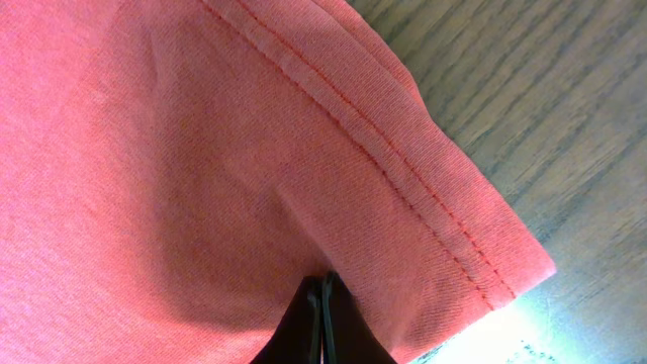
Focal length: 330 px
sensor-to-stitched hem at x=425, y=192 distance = 9 centimeters.
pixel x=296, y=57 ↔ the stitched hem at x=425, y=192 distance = 5 centimeters.
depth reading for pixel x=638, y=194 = 9 centimeters.
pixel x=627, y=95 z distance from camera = 8 centimeters.
